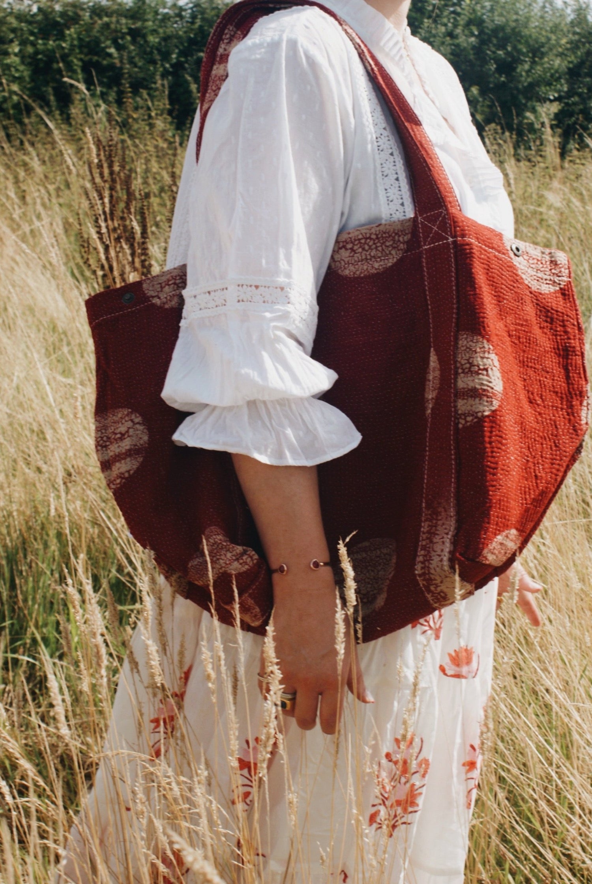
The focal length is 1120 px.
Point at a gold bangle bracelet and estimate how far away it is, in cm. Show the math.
Location: (311, 565)
Edges: (270, 570), (330, 562)
Apparent size = sqrt((330 - 270)^2 + (570 - 562)^2) = 61 px
True size ≈ 5.9 cm
Depth = focal length * true size / apparent size = 1120 * 5.9 / 61 = 108.3 cm
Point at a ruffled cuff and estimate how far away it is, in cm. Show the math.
Location: (272, 431)
Edges: (178, 428), (360, 437)
Apparent size = sqrt((360 - 178)^2 + (437 - 428)^2) = 182 px
True size ≈ 17.7 cm
Depth = focal length * true size / apparent size = 1120 * 17.7 / 182 = 108.9 cm
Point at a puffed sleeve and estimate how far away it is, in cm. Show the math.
Location: (265, 254)
Edges: (247, 453), (286, 14)
Apparent size = sqrt((286 - 247)^2 + (453 - 14)^2) = 441 px
True size ≈ 42.3 cm
Depth = focal length * true size / apparent size = 1120 * 42.3 / 441 = 107.4 cm
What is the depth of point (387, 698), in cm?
119.3
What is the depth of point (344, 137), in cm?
110.1
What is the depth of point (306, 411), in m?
1.089
